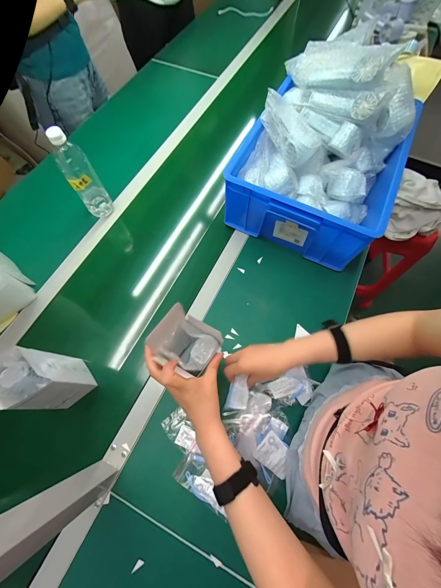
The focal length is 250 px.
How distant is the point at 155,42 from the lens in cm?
102.4

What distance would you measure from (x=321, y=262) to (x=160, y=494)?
62.3 centimetres

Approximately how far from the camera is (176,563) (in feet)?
1.364

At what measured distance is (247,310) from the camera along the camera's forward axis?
58.9 centimetres

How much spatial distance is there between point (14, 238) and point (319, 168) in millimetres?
809

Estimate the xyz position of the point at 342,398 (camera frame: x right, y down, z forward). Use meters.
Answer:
(0.195, 0.167, 0.396)

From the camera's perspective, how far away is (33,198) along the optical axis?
0.638 metres

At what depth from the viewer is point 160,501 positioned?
0.477 metres

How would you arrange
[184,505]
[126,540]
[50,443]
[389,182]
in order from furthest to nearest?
[389,182] > [50,443] > [184,505] > [126,540]

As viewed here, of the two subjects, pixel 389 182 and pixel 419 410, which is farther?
pixel 389 182

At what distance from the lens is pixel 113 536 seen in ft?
1.396

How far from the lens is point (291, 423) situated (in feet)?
1.600

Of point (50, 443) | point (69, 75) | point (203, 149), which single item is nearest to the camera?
point (50, 443)

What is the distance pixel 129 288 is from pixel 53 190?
24.48 inches

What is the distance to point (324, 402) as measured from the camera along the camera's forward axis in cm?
42.1

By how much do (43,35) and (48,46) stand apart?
0.024 meters

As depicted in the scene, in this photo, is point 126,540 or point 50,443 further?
point 50,443

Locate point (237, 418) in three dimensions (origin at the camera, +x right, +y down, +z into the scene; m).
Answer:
(0.032, 0.233, 0.462)

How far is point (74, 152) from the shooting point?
0.535 meters

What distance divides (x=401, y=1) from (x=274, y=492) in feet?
4.987

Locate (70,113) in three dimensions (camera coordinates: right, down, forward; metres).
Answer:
(-0.507, -0.607, 0.834)

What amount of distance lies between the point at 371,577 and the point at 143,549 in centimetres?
40.8

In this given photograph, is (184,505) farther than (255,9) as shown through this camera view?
No
